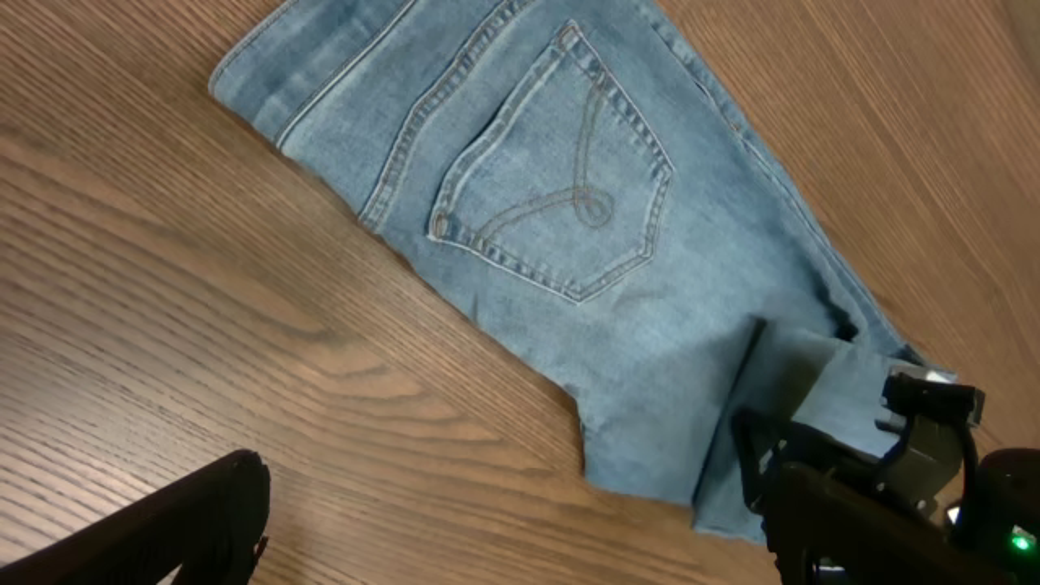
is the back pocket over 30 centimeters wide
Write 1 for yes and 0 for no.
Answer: 0
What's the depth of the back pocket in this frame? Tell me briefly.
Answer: About 32.4 centimeters.
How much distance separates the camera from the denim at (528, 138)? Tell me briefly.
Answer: Its depth is about 31.6 centimeters.
